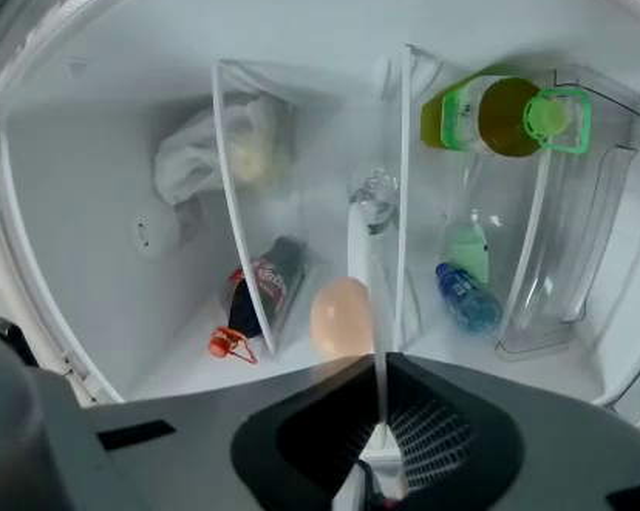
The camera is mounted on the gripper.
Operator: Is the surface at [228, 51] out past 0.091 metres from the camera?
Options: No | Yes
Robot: Yes
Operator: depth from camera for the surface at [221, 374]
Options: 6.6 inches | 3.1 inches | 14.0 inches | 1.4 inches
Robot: 14.0 inches
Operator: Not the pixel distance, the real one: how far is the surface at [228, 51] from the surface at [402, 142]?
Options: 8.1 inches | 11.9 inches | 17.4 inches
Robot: 8.1 inches
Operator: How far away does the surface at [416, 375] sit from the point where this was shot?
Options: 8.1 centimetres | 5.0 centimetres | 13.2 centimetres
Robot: 8.1 centimetres
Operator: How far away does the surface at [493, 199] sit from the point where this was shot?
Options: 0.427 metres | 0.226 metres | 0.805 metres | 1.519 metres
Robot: 0.427 metres
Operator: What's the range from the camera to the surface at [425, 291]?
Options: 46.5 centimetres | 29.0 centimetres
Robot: 46.5 centimetres
